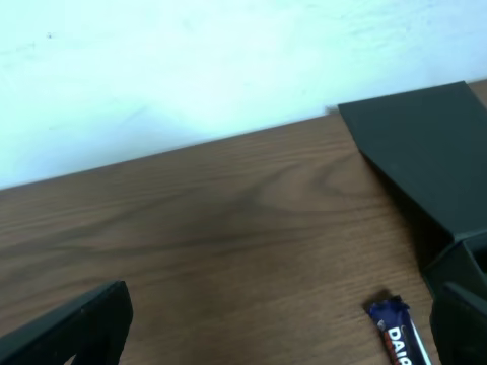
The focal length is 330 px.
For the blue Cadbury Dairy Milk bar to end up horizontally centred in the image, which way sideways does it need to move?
left
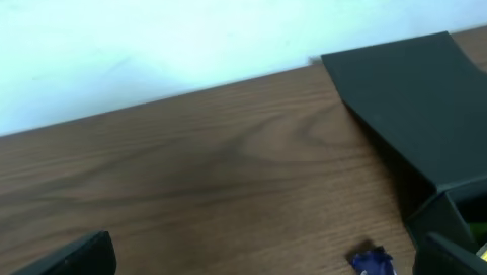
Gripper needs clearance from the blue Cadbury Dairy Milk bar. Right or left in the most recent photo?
left
